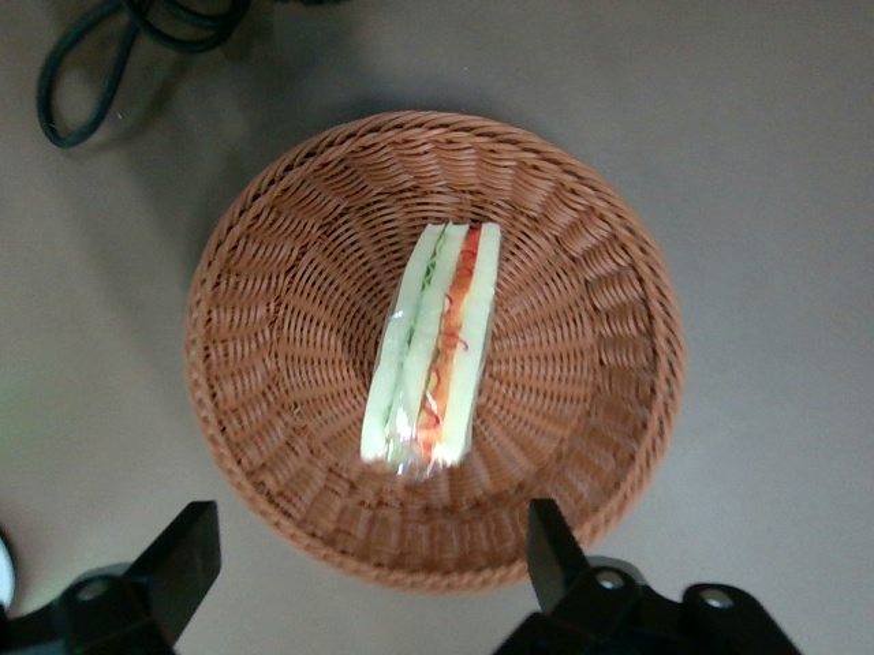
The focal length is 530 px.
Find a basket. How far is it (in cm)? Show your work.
Position in the image: (298, 273)
Edges: (215, 460), (650, 239)
Apparent size = √((650 - 215)² + (460 - 239)²) = 488 px
Real size ≈ 29.1 cm
Distance = focal length · real size / apparent size = 530 · 29.1 / 488 = 31.6 cm
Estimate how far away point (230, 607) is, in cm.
42.8
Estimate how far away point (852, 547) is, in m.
0.371
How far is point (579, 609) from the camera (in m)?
0.096
